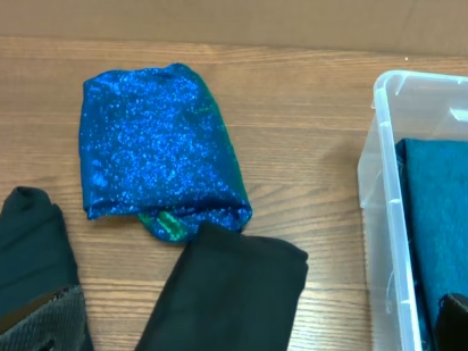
Q: How far forward, along the gripper's axis, is the black garment located at (x=19, y=256) from the tips of the jaws? [inches]
A: 8.5 inches
Q: How far is it, along the gripper's heading, from the fingertips to the sparkly blue garment located at (x=160, y=170)? [inches]
A: 11.1 inches
Q: Operator check: the black garment located at (x=19, y=256) left or right of TCP?
A: left
Q: Operator check: the sparkly blue garment located at (x=160, y=170) left or right of TCP?
A: left
